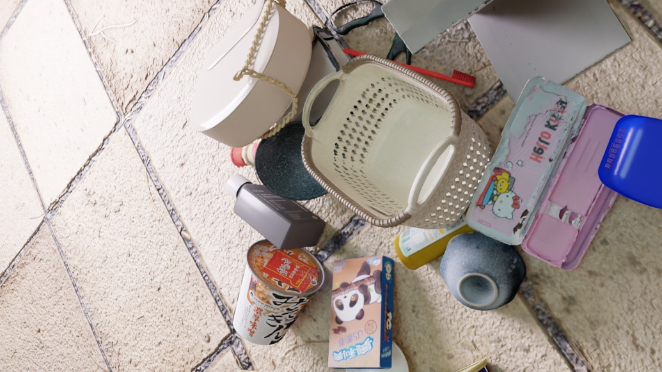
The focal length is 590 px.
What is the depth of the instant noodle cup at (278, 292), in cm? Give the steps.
Edges: (288, 249), (268, 345)
Real size ≈ 14.9 cm
Apparent size = √((288 - 268)² + (345 - 249)²) = 98 px
Distance from the camera = focal length · real size / apparent size = 590 · 14.9 / 98 = 89.7 cm
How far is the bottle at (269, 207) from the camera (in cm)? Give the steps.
Edges: (225, 186), (321, 235)
Real size ≈ 17.0 cm
Apparent size = √((321 - 225)² + (235 - 186)²) = 108 px
Distance from the camera = focal length · real size / apparent size = 590 · 17.0 / 108 = 92.9 cm
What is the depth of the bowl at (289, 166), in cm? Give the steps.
Edges: (285, 125), (312, 199)
Real size ≈ 12.1 cm
Apparent size = √((312 - 285)² + (199 - 125)²) = 79 px
Distance from the camera = focal length · real size / apparent size = 590 · 12.1 / 79 = 90.4 cm
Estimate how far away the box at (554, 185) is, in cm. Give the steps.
Edges: (600, 104), (531, 256)
Real size ≈ 20.0 cm
Apparent size = √((600 - 531)² + (256 - 104)²) = 167 px
Distance from the camera = focal length · real size / apparent size = 590 · 20.0 / 167 = 70.7 cm
